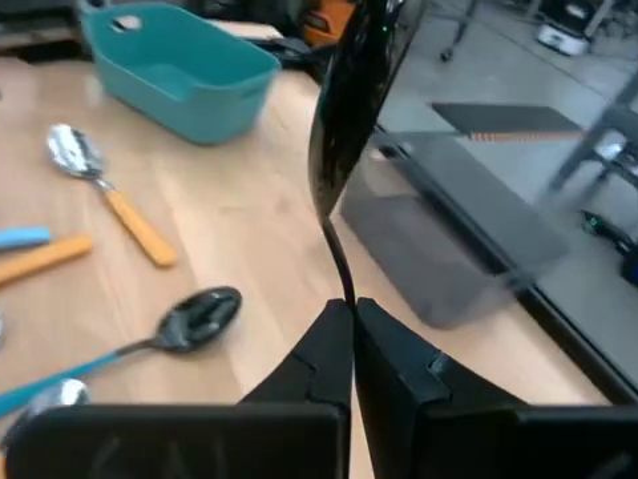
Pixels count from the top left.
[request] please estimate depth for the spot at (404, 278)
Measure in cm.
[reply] 39.4
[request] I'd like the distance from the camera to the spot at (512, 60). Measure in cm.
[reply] 429.6
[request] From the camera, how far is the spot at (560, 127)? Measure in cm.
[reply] 350.1
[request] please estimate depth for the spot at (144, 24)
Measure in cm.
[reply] 53.2
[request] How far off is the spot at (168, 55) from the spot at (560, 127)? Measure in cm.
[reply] 369.3
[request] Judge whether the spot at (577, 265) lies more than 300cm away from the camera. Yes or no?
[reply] no
